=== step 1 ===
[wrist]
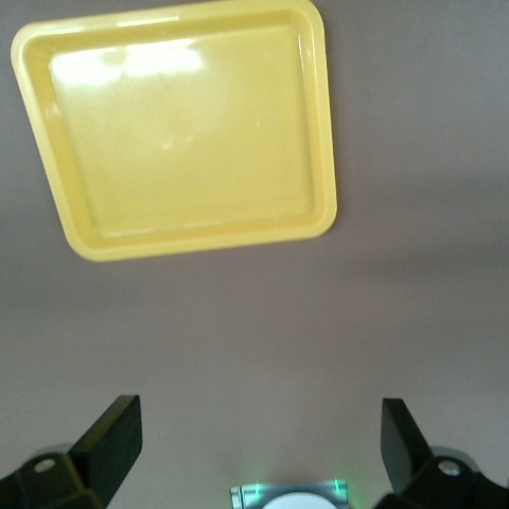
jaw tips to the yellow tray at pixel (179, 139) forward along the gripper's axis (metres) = 0.352
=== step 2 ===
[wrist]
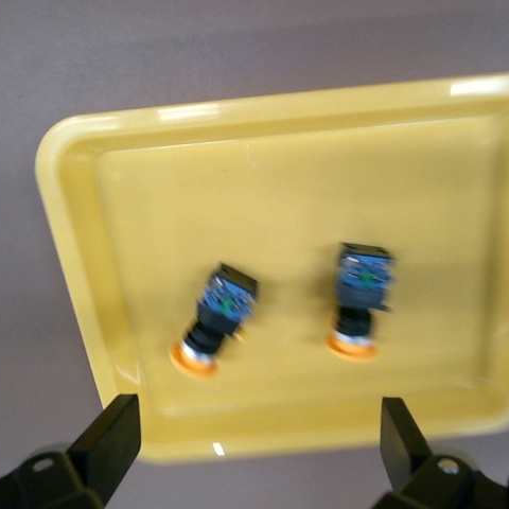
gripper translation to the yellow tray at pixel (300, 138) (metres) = right: 0.018, then up: 0.125, then forward: 0.129
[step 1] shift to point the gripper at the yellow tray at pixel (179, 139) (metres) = left: 0.122, then up: 0.161
